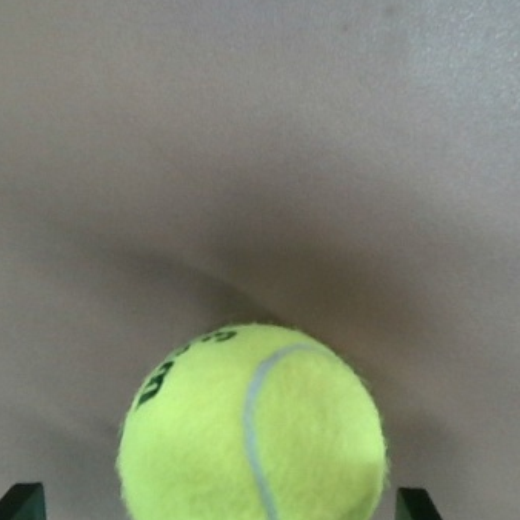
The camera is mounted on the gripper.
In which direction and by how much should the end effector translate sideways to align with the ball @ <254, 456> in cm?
0.8 cm to the right
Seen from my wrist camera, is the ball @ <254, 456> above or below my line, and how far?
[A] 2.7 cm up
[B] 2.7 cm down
[A]
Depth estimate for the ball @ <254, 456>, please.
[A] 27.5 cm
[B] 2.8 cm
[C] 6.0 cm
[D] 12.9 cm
[D]
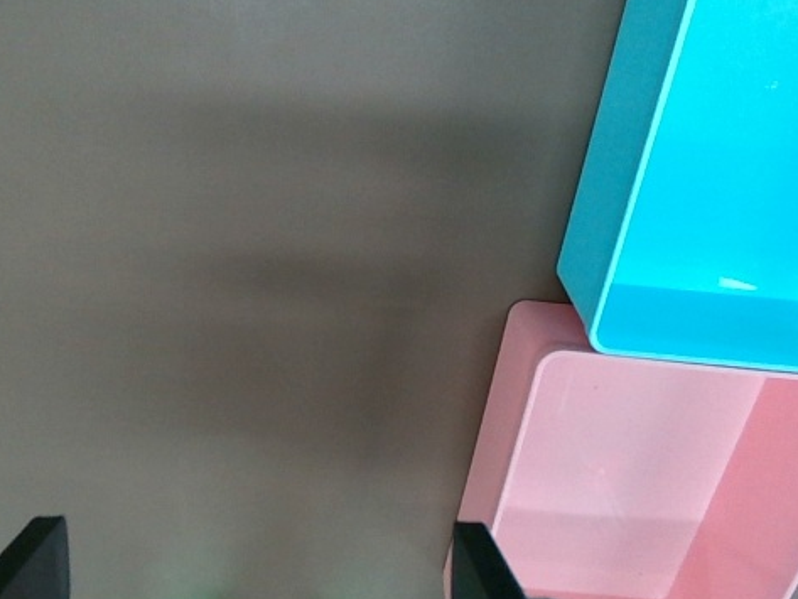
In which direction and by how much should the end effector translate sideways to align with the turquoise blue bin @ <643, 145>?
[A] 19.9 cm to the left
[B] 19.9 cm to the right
[B]
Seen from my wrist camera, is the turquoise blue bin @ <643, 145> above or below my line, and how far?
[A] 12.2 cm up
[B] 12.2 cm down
[A]
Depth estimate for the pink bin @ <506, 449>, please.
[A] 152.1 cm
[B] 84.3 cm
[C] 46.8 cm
[C]
